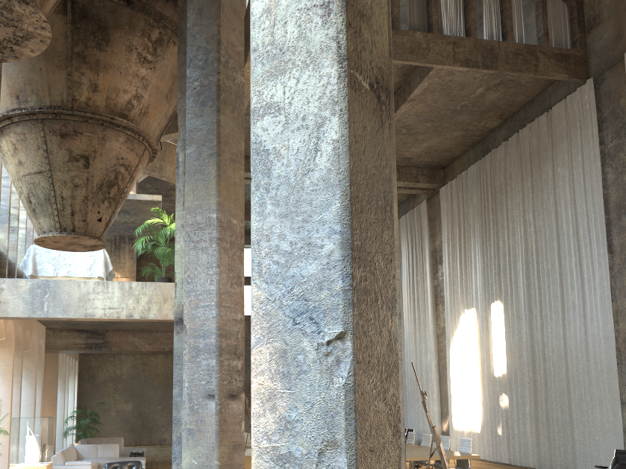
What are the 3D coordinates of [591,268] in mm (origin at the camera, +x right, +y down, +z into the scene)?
(5995, 746, 14410)

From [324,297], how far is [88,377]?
2703cm

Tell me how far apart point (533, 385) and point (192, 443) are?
13.5m

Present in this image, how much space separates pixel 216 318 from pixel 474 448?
16.3 meters

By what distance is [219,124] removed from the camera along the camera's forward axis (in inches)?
188

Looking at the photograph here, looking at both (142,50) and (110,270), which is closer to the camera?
(142,50)

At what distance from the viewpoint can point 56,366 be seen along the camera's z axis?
19765 millimetres

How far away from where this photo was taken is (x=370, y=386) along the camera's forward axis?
5.65 feet

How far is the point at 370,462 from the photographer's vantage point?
1.66 m

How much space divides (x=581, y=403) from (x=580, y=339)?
1391mm

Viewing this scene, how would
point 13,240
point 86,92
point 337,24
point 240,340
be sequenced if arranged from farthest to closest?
point 13,240
point 86,92
point 240,340
point 337,24

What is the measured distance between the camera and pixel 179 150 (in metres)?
6.77

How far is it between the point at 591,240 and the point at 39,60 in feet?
38.7

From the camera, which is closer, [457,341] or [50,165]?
[50,165]

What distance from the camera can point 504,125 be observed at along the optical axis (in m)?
18.8

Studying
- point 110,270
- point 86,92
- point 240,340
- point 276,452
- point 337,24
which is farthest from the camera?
point 110,270

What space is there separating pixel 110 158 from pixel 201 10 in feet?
9.70

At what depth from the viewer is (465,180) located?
20377mm

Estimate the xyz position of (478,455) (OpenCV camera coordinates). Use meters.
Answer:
(3.04, 4.05, 11.75)

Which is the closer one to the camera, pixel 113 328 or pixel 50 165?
pixel 50 165

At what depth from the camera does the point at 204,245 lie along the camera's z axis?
15.1 ft

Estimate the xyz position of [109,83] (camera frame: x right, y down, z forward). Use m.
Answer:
(-2.23, -1.64, 7.31)

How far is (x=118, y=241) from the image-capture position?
24477 millimetres
